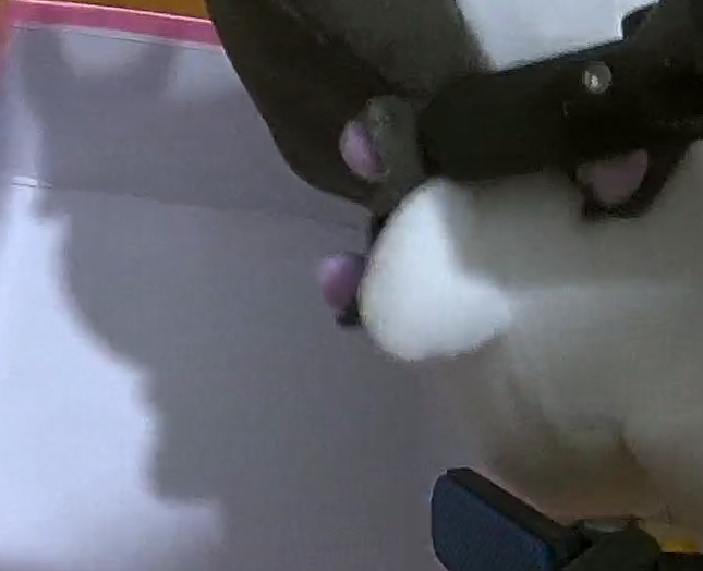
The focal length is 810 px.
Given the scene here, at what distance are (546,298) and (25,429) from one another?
0.776 ft

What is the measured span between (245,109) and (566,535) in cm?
29.8

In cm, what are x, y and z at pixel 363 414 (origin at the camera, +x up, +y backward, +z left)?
(-5.7, -35.9, -0.6)

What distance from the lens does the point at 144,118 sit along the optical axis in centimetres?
36.9

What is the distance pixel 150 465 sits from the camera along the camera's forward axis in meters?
0.31

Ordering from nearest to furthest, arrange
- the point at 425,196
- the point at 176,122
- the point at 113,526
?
the point at 425,196
the point at 113,526
the point at 176,122

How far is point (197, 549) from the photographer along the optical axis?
0.29 m

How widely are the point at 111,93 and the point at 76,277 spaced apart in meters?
0.09

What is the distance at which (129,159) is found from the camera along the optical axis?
1.263 feet

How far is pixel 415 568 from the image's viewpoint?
1.044 ft

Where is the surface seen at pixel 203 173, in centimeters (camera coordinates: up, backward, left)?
(5.6, -39.7, 7.3)

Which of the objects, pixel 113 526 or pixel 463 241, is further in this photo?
pixel 113 526

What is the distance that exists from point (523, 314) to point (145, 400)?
0.735 feet

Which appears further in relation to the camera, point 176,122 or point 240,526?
point 176,122

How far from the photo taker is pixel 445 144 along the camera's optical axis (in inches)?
5.42

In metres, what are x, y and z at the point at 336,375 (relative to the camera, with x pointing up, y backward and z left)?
(-0.040, -0.369, 0.006)

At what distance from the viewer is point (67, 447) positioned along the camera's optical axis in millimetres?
305

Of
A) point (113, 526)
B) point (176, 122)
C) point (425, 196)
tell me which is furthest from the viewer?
point (176, 122)

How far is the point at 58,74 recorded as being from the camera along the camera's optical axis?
347 mm

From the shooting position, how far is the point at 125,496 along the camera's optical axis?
0.30m

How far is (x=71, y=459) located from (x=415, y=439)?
0.15 metres

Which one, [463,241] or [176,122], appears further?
[176,122]

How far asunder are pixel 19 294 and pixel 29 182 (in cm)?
7.3
